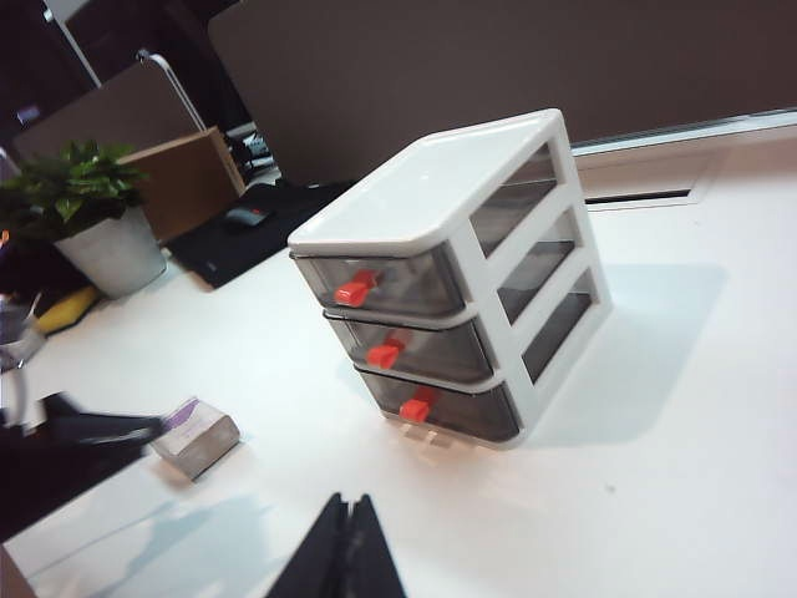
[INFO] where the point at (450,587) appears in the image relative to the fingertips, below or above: below
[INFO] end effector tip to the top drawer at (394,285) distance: 0.237 m
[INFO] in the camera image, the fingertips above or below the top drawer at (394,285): below
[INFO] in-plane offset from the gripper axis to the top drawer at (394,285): left: 0.002 m / down: 0.085 m
